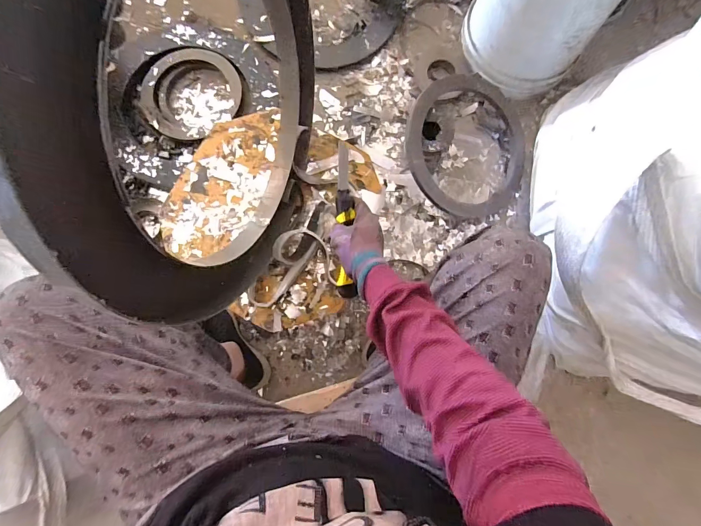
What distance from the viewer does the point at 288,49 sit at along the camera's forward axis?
0.455 metres

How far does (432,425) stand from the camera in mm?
331

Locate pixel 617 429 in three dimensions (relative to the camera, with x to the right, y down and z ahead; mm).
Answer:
(674, 420, 855)

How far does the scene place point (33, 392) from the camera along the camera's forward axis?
1.259 feet

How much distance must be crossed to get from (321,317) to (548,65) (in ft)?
2.692

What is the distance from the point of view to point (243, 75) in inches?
35.33

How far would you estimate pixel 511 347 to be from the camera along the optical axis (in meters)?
0.407

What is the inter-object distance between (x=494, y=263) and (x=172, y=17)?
3.635 ft

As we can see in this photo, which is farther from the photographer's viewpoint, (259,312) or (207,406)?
(259,312)

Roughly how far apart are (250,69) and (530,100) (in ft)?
2.498

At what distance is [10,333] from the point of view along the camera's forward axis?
384mm

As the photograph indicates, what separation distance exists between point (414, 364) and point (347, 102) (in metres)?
0.794

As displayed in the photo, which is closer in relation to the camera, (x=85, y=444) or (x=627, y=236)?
(x=85, y=444)

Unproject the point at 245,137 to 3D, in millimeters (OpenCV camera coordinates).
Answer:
(-194, -230, 622)

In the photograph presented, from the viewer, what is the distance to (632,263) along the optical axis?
53.9 centimetres

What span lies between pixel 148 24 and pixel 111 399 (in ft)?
3.457

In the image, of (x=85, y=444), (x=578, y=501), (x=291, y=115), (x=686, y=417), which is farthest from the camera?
(x=686, y=417)

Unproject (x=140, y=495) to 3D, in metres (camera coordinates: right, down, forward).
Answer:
(-0.244, 0.271, 0.394)

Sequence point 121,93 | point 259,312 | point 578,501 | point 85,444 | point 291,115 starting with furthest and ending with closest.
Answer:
point 121,93
point 259,312
point 291,115
point 85,444
point 578,501

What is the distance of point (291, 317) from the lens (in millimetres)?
581

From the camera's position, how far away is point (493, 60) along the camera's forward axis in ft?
2.864

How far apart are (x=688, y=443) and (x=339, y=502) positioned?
3.471 ft
